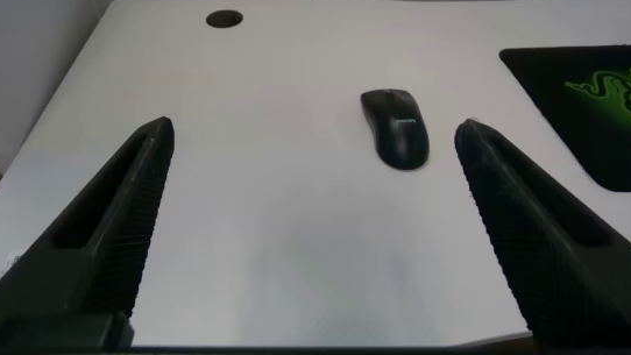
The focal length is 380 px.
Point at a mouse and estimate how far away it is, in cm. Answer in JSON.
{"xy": [390, 106], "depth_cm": 40.1}
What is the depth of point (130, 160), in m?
0.098
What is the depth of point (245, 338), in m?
0.272
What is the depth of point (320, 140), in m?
0.411
